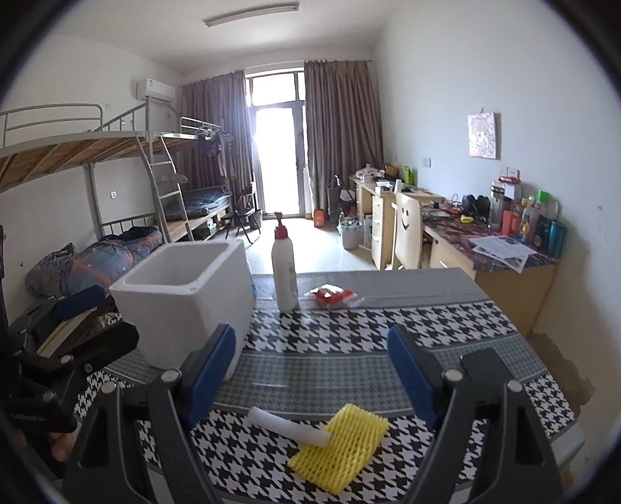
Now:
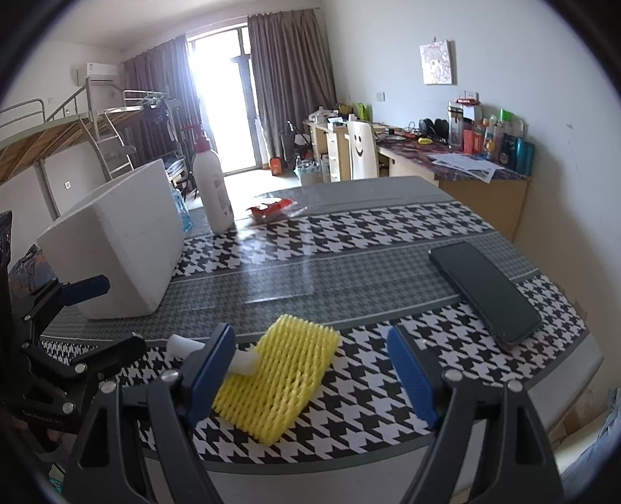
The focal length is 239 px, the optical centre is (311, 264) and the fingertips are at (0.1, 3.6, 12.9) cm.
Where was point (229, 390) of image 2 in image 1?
[306, 455]
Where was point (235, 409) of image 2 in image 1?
[311, 469]
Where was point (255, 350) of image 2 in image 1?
[326, 429]
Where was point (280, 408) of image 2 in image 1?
[345, 470]
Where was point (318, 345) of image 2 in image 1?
[374, 429]
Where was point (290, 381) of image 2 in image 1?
[352, 452]
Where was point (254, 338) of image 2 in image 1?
[323, 418]
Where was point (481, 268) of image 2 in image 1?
[498, 374]
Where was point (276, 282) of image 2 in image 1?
[340, 373]
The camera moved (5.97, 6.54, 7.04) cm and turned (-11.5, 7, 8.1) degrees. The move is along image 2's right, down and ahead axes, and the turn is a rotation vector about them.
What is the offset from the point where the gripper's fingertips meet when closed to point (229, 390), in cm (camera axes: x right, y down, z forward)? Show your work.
Match in image 1: (306, 455)
Lens distortion: too large to triangulate
Depth: about 16.2 cm
Right of the camera: about -6.5 cm
Down from the camera: about 10.1 cm
Offset = (right, down, depth) - fingertips = (-6.5, 10.1, 16.2) - (0.1, 3.6, 12.9) = (-6.6, 6.5, 3.3) cm
If I closed now, would that point be between the fingertips? no
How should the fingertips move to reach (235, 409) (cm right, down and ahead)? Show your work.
Match in image 1: (311, 469)
Lens distortion: too large to triangulate
Depth: about 14.8 cm
Right of the camera: about -5.6 cm
Down from the camera: about 10.9 cm
Offset = (right, down, depth) - fingertips = (-5.6, 10.9, 14.8) - (0.1, 3.6, 12.9) = (-5.7, 7.3, 1.9) cm
If I closed now, would that point be between the fingertips? no
